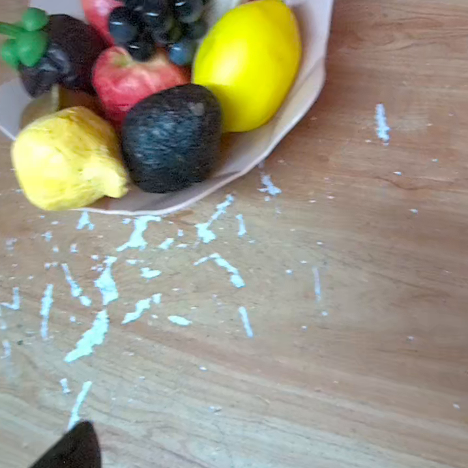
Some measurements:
Going to the yellow lemon after the dark avocado, would the gripper head right or left?
[A] left
[B] right
=> [B]
If the image were wrongly displayed as its mirror image, which way would one look from the dark avocado to find the yellow pear-like fruit at (66, 158), left or right?
[A] right
[B] left
=> [A]
From the camera's view, to catch the yellow lemon before it topples sideways into the yellow pear-like fruit at (66, 158), put the support on its left or right side?
[A] right
[B] left
=> [B]
Would the horizontal pixel coordinate of the centre be larger than that of the red apple?
[A] no
[B] yes
=> [B]
Would shoving the red apple leftward bring it closer to the middle of the picture?
[A] no
[B] yes
=> [A]
